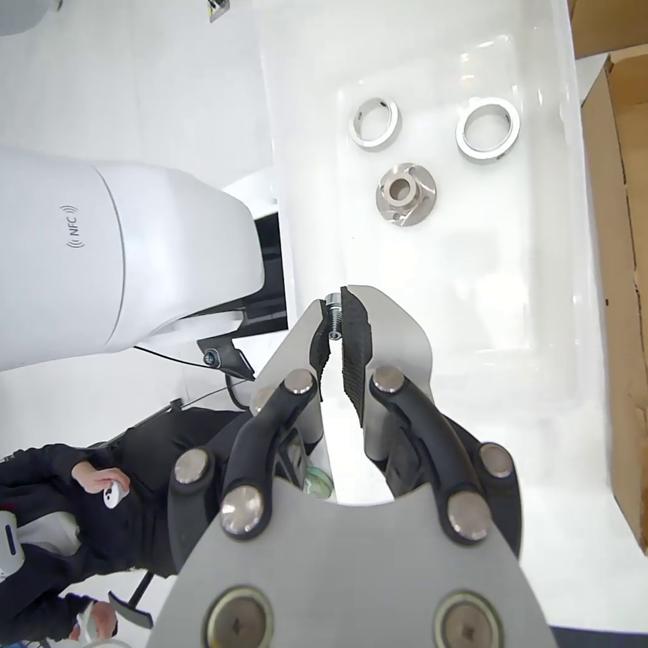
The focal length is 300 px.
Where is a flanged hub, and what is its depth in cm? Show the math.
Pixel: (421, 198)
Edge pixels: (406, 163), (406, 226)
Size in pixels = 226 - 163 = 63 px
Real size ≈ 5.5 cm
Depth = focal length × real size / size in pixels = 300 × 5.5 / 63 = 26.2 cm
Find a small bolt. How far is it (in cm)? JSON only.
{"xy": [332, 313], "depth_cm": 12.7}
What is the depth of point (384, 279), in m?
0.300
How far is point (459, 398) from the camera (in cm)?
28.2
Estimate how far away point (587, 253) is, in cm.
15.3
